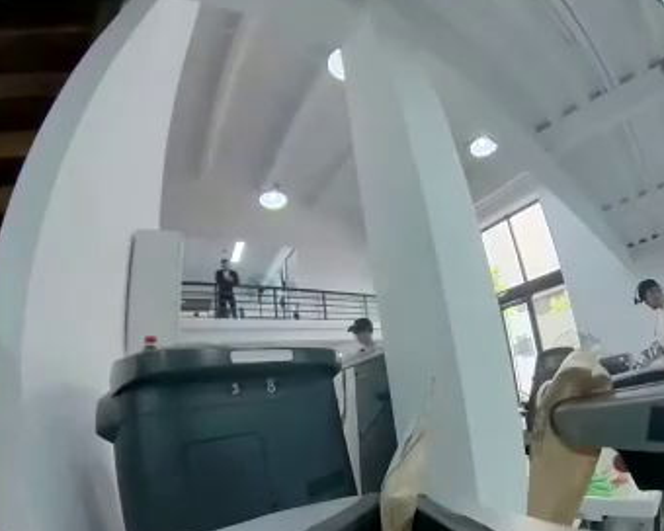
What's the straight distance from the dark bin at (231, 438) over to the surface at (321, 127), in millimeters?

4784 mm

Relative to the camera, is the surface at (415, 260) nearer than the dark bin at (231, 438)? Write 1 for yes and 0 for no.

0

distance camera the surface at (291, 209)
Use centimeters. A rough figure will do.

647 cm

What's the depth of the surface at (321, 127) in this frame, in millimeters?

4620 mm

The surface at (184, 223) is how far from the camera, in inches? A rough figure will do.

221 in

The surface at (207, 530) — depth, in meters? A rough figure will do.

0.40 m

